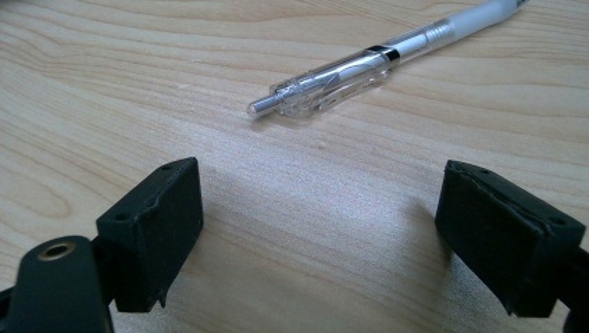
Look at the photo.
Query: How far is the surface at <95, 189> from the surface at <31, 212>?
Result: Approximately 2.1 centimeters
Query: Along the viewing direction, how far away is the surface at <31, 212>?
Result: Approximately 10.1 centimeters
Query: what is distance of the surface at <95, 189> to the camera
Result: Approximately 10.5 centimeters
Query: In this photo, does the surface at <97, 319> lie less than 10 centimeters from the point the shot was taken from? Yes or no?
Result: Yes
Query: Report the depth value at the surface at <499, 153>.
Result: Approximately 11.2 centimeters
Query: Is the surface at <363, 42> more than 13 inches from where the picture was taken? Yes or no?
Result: No
